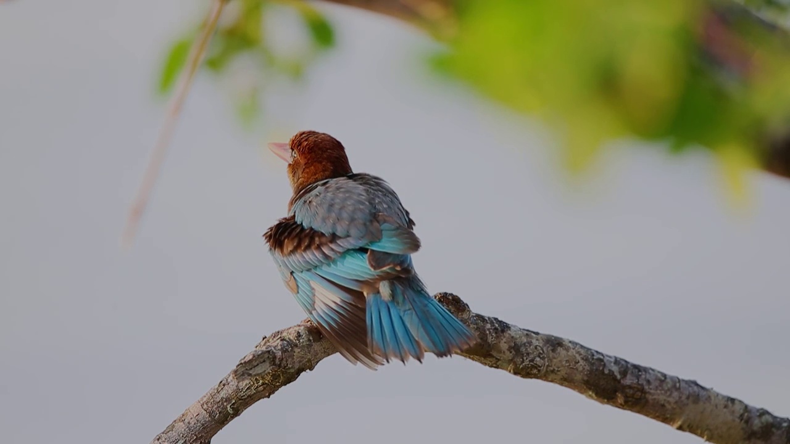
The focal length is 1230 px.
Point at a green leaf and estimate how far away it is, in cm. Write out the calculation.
Position in the image: (174, 64)
Endpoints: (160, 93), (186, 38)
Size in the image = √((186 - 160)² + (93 - 38)²) = 61 px
Physical size ≈ 4.5 cm
Distance = focal length × physical size / size in the image = 1230 × 4.5 / 61 = 90.7 cm
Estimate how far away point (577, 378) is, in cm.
83.8
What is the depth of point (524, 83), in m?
0.54
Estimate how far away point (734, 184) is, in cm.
61.2
